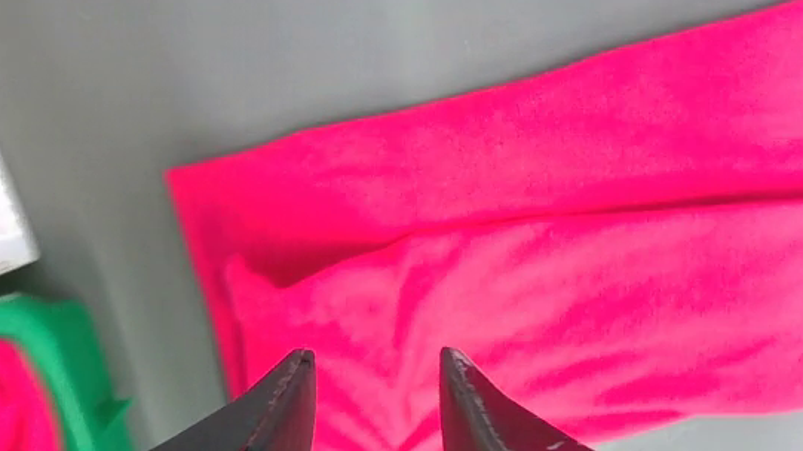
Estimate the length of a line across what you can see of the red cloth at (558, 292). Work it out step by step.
Real size ≈ 17.2 cm
Edges: (503, 87), (598, 438)
Apparent size = √((598 - 503)² + (438 - 87)²) = 364 px
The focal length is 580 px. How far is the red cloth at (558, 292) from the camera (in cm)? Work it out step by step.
Distance from the camera = focal length × real size / apparent size = 580 × 17.2 / 364 = 27.4 cm
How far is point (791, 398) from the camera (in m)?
0.280
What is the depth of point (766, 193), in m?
0.252
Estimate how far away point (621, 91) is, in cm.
23.9
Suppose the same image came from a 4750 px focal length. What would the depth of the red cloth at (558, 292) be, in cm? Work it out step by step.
Distance from the camera = focal length × real size / apparent size = 4750 × 17.2 / 364 = 224.5 cm
